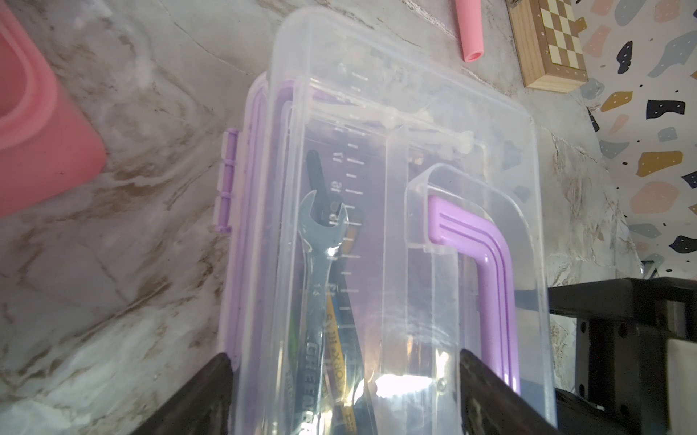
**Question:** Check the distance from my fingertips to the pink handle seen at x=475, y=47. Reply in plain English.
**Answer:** The straight-line distance between the gripper tips and the pink handle seen at x=475, y=47 is 36.0 cm.

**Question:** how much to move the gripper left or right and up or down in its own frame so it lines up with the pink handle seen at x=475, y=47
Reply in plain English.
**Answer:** In the gripper frame, pointing the fingers straight at the pink handle seen at x=475, y=47 calls for a shift of 15.9 cm to the right and 13.6 cm up.

